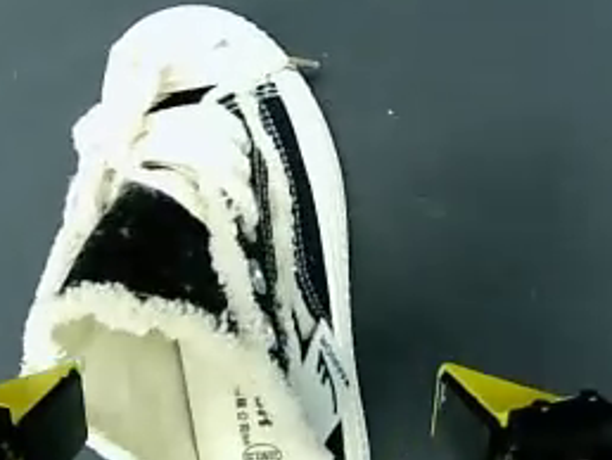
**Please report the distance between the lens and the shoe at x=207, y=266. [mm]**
129 millimetres

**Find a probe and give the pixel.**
not in frame

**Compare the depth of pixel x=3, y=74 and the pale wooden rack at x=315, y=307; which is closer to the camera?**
not found

